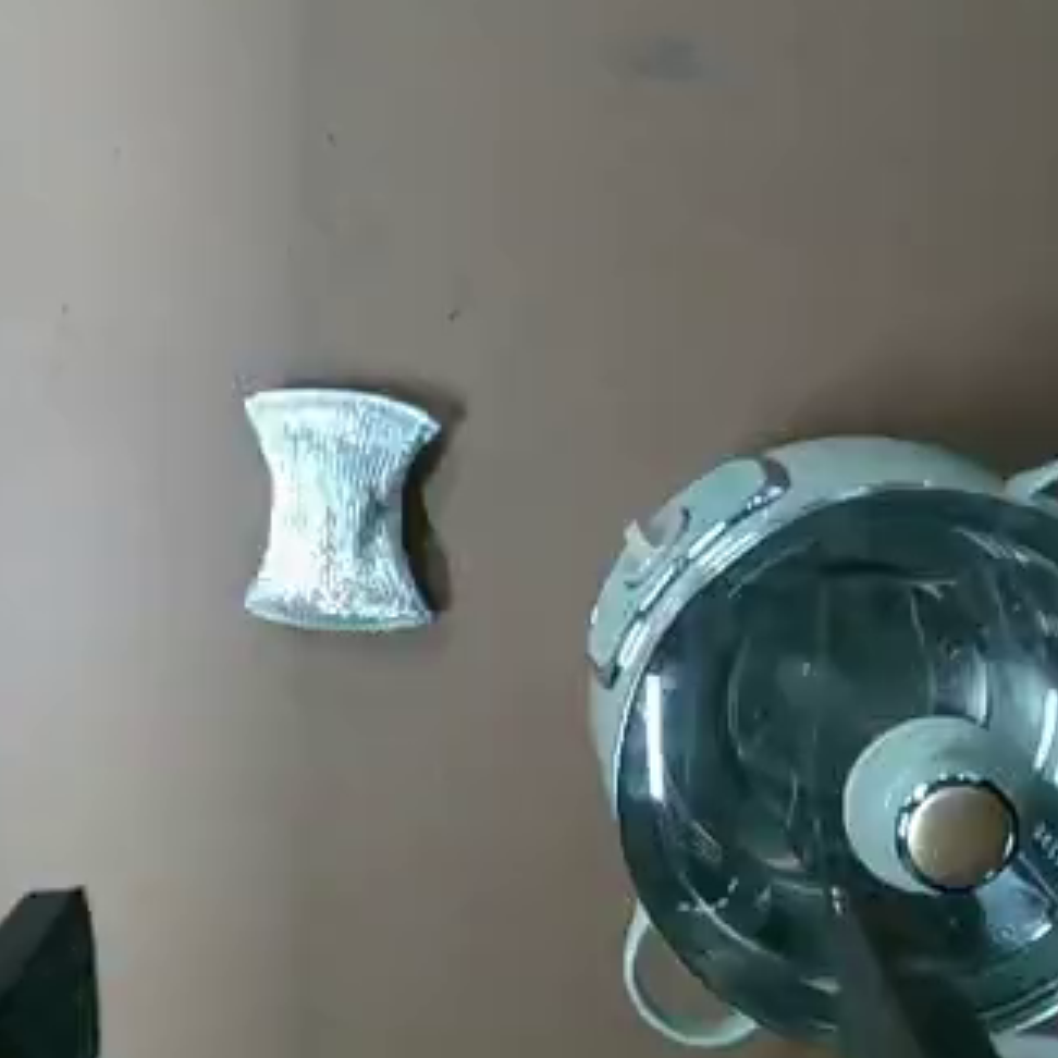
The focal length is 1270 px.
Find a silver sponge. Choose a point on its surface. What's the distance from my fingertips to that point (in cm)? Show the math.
Where the fingertips would meet: at (480, 902), depth ≈ 15.6 cm
Silver sponge: at (337, 445), depth ≈ 60.9 cm
Ahead = object depth - fingertip depth = 60.9 - 15.6 = 45.3 cm
Right of the fingertips ≈ -9.3 cm
Down from the fingertips ≈ -6.1 cm
Total distance = √(ahead² + right² + down²) = √(45.3² + (-9.3)² + (-6.1)²) = 46.6 cm
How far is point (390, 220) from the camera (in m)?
0.613
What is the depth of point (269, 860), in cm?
65.6
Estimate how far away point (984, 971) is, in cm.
53.8
